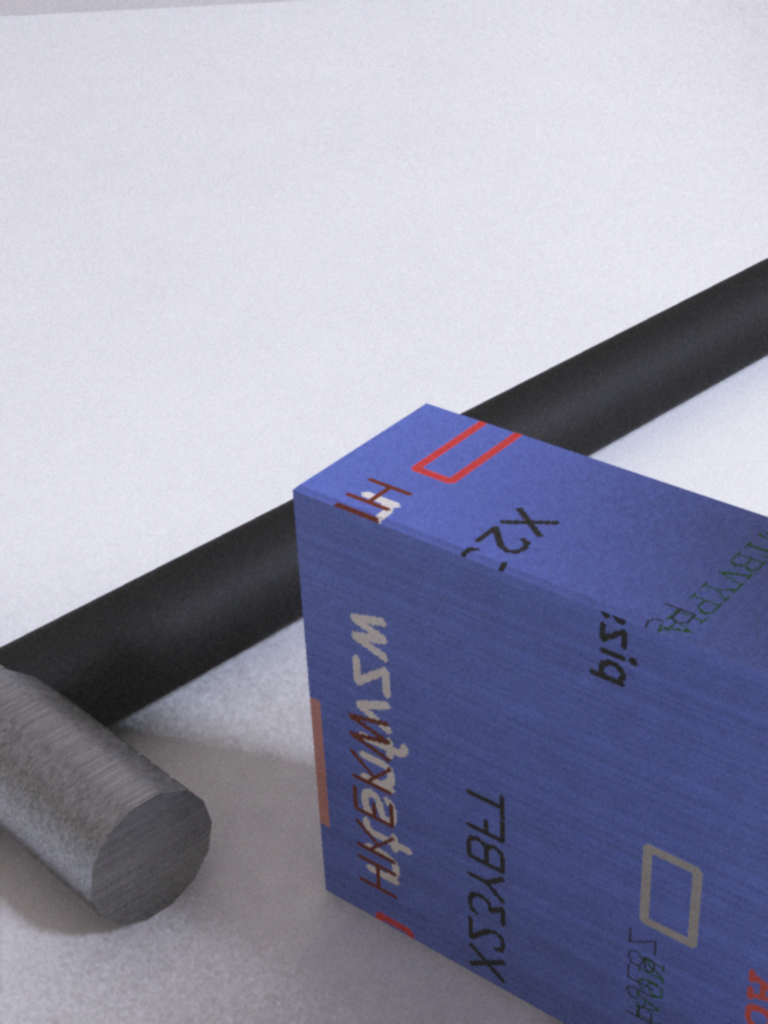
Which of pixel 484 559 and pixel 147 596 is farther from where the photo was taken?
pixel 147 596

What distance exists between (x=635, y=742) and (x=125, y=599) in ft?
0.465

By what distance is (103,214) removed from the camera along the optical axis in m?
0.602

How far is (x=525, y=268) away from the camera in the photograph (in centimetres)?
54.4

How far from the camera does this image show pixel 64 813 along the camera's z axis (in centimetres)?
29.4

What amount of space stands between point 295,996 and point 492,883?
4.2cm

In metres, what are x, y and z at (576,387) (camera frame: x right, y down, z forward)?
(0.049, -0.032, 0.420)

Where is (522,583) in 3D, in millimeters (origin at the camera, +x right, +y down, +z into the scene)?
(20, 10, 236)

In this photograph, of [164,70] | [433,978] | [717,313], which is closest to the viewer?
[433,978]

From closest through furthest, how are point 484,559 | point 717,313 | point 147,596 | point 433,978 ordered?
point 484,559, point 433,978, point 147,596, point 717,313

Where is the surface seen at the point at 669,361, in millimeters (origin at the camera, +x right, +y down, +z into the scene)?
(75, -40, 438)

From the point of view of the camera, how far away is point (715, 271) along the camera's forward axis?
0.536 m

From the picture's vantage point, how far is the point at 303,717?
1.148 feet

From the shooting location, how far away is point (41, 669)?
0.328 metres

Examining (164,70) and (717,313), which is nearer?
(717,313)

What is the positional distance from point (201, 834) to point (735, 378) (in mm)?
236

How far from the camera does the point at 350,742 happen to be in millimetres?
280

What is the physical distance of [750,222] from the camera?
0.569 metres

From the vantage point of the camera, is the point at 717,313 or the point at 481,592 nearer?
the point at 481,592

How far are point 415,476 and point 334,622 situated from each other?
0.028 metres

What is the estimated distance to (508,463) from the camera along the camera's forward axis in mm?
263

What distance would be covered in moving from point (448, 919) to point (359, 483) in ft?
0.263

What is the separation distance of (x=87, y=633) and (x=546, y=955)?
0.118 meters
